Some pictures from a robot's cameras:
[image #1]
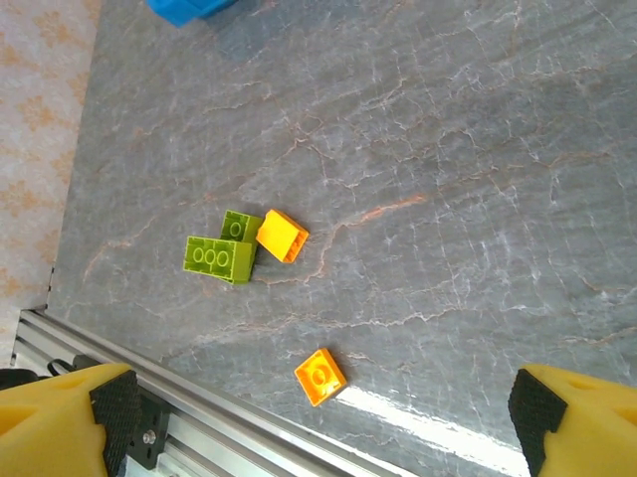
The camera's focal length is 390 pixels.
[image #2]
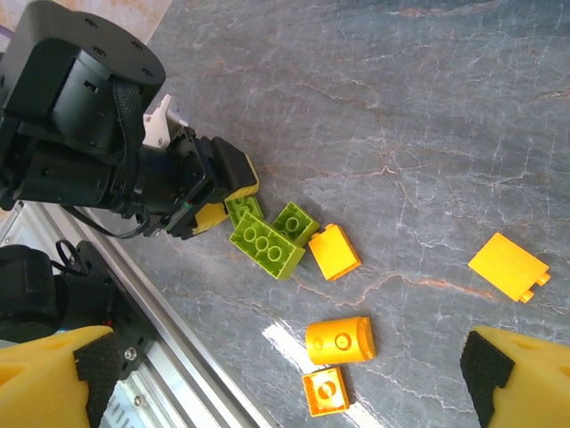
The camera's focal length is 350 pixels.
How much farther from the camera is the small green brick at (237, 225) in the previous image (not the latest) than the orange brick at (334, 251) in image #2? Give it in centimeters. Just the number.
5.6
